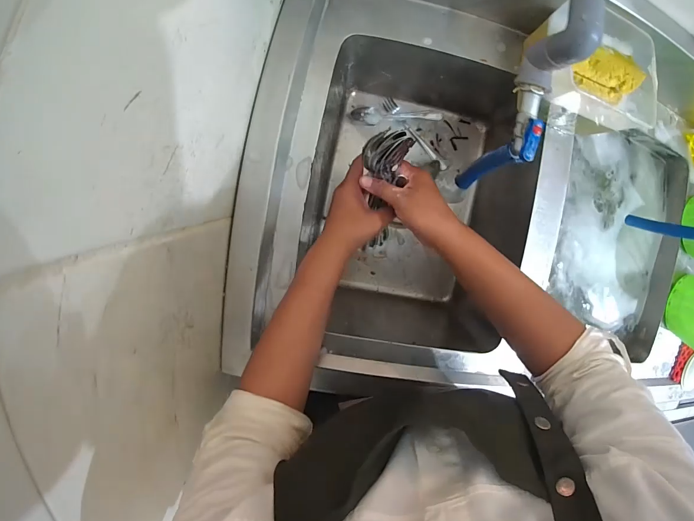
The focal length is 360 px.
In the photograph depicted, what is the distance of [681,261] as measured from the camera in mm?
465

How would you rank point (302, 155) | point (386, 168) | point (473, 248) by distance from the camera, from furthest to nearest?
point (302, 155)
point (386, 168)
point (473, 248)

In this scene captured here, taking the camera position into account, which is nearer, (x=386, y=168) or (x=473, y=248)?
(x=473, y=248)

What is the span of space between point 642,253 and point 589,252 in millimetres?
147

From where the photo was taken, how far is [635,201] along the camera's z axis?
1.653 ft

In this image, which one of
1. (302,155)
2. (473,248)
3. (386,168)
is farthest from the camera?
(302,155)

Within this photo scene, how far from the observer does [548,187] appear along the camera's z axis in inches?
17.42

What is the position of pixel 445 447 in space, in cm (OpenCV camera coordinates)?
(6.6, 13.0, 21.9)

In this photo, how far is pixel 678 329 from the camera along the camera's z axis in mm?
454

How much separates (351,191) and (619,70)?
362 millimetres

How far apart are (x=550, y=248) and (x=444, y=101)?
1.285 ft

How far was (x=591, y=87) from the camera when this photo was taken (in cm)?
31.8

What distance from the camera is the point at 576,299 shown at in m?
0.55

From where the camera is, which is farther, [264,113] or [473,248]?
[264,113]

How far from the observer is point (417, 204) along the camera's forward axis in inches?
14.40

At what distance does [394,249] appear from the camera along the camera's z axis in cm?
73.3

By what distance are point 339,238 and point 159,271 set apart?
7.73 inches

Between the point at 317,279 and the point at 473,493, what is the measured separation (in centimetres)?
26.0

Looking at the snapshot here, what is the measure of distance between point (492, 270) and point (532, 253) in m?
0.17

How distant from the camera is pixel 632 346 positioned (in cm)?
53.9

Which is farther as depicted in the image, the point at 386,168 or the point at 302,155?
the point at 302,155

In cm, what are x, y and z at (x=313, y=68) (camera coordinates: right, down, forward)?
(-4.7, -24.8, 42.0)

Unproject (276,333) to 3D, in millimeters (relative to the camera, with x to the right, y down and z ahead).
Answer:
(-72, 74, 359)
